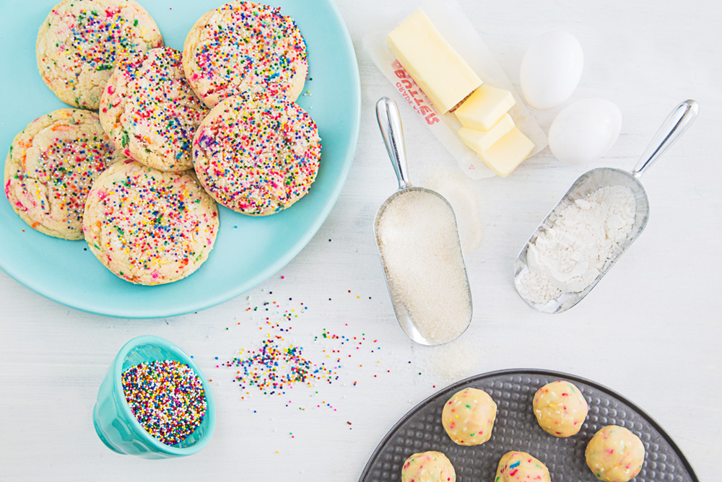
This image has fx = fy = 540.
From the lens, the white egg located at (551, 69) is about 365 millimeters away.
The range from the camera to the teal cup is 335 millimeters.
Along the camera's viewing axis, the round cookie located at (149, 223) is 361 millimeters out.
distance from the round cookie located at (149, 223) to the butter stick located at (432, 61) is roughly 223 millimeters
In the real scene, the teal cup located at (123, 417) and the surface at (45, 255) are separated by 131 millimeters, point to point.
The distance from the camera to the butter stick located at (432, 61) comes out to 381 millimeters.
Measured from the camera, the surface at (146, 414) is 364 millimeters away.
The straight-line distance between the metal scoop located at (403, 188) and the white egg located at (551, 69) is 127 millimeters.
